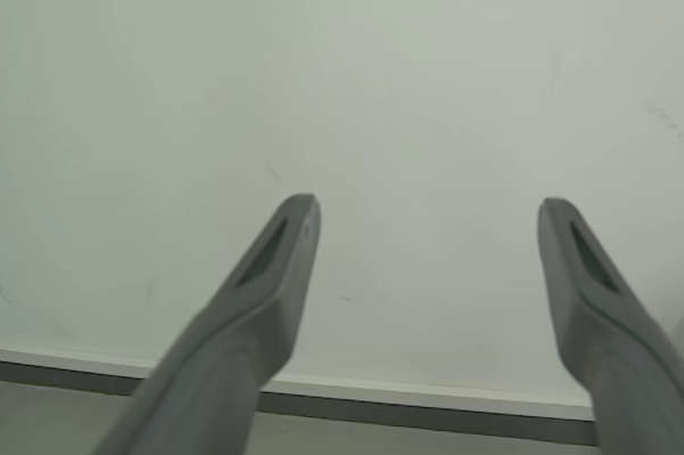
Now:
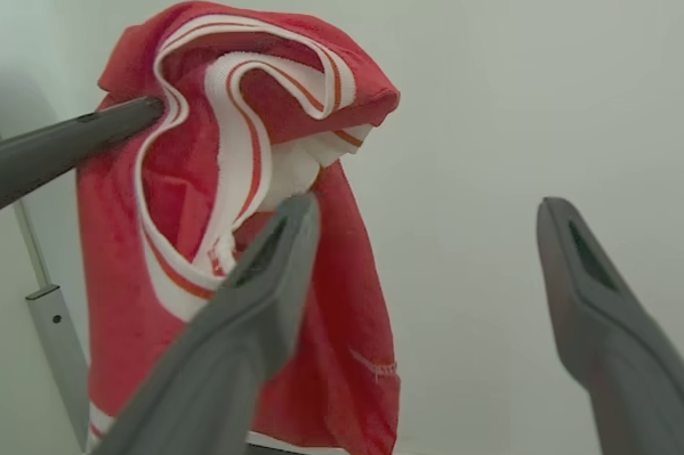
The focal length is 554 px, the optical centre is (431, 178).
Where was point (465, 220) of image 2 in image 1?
[289, 130]
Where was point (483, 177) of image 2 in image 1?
[309, 86]
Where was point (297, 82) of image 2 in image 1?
moved
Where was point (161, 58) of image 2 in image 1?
moved
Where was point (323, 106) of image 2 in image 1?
moved
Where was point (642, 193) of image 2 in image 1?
[463, 111]
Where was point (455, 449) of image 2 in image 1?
hidden
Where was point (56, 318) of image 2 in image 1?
out of view
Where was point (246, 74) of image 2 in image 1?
moved
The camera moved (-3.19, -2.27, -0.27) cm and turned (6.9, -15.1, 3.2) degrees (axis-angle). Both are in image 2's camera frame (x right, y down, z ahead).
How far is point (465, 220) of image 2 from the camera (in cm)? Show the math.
Match in image 1: (289, 130)
Lens distortion: small
Corrected for the turn = (289, 130) rotated by (-6.9, 15.1, -3.2) degrees = (438, 201)
Parallax in x = 438 - 465 = -27 px
Pixels from centre = 438 - 431 = 7 px
Depth = (focal length * move right - pixels from centre * move ahead) / parallax = (554 * (-3.19) - 7 * (-0.27)) / (-27) = (-1767.26 - (-1.89)) / (-27) = -1765.37 / (-27) = 65.4 cm
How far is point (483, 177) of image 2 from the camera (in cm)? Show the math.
Match in image 1: (309, 86)
Lens distortion: small
Corrected for the turn = (309, 86) rotated by (-6.9, 15.1, -3.2) degrees = (455, 158)
Parallax in x = 455 - 483 = -28 px
Pixels from centre = 455 - 431 = 24 px
Depth = (focal length * move right - pixels from centre * move ahead) / parallax = (554 * (-3.19) - 24 * (-0.27)) / (-28) = (-1767.26 - (-6.48)) / (-28) = -1760.78 / (-28) = 62.9 cm
